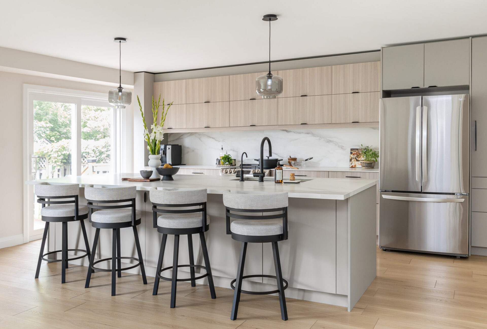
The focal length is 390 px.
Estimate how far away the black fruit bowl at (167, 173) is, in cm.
384.4
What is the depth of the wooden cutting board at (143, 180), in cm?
384.6
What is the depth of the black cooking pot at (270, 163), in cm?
400.0
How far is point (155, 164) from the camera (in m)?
3.947
